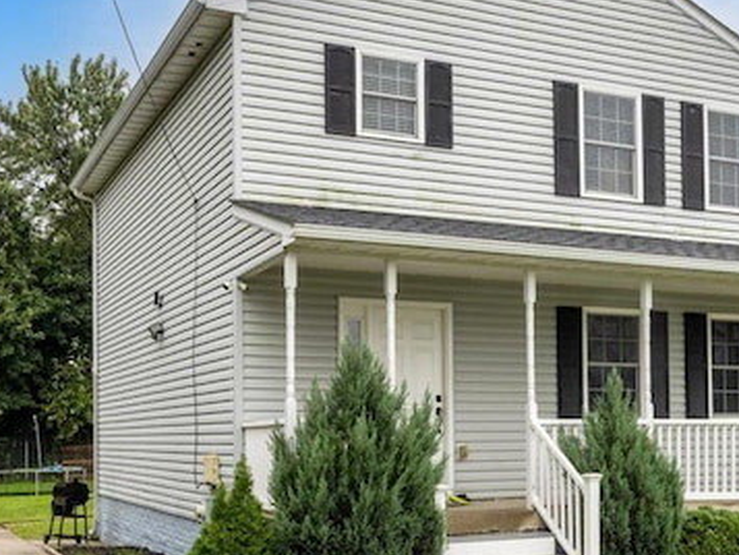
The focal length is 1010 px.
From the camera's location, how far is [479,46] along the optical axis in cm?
1158

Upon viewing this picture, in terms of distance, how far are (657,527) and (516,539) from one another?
1.27 m

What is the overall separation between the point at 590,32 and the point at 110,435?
31.9ft

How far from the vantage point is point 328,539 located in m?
7.74

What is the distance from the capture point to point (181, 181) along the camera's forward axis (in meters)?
12.4

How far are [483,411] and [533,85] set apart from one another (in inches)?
151

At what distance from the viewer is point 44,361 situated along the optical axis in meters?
31.9

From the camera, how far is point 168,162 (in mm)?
13027

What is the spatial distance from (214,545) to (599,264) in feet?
14.8

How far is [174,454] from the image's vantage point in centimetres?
1223

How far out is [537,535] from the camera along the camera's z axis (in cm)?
908

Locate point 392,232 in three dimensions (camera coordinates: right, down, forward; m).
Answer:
(0.21, -0.39, 8.90)

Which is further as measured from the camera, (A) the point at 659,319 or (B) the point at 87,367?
(B) the point at 87,367

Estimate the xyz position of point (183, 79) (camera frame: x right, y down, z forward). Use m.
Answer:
(-2.13, -2.27, 12.09)

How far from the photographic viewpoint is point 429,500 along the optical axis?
8.13 m

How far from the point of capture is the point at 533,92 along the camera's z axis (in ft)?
38.6

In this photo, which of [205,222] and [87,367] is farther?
[87,367]

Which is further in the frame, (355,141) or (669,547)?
(355,141)

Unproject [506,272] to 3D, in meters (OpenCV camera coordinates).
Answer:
(1.37, -0.05, 10.07)

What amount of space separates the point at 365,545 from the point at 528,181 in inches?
209

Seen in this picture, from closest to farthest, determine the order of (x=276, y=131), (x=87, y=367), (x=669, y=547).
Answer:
1. (x=669, y=547)
2. (x=276, y=131)
3. (x=87, y=367)

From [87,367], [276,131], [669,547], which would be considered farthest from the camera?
[87,367]

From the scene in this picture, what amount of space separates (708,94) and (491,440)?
537cm
